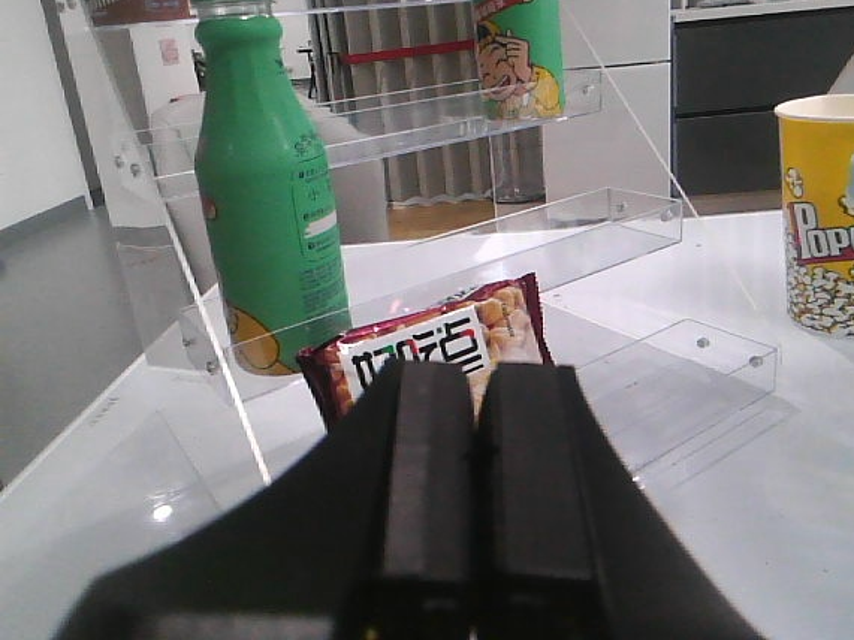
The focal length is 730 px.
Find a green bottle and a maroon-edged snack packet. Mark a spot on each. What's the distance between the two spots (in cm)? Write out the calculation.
Green bottle: at (263, 180), depth: about 35.7 cm
Maroon-edged snack packet: at (483, 326), depth: about 39.6 cm
Difference in the image plane: about 13.1 cm
Depth difference = 39.6 - 35.7 = 3.9 cm
Straight-line distance = sqrt(difference in the image plane^2 + depth difference^2) = sqrt(13.1^2 + 3.9^2) = 13.7 cm
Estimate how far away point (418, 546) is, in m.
0.07
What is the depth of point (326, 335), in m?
0.38
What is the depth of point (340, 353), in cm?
35.2
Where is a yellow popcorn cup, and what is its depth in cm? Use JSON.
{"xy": [835, 242], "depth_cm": 55.9}
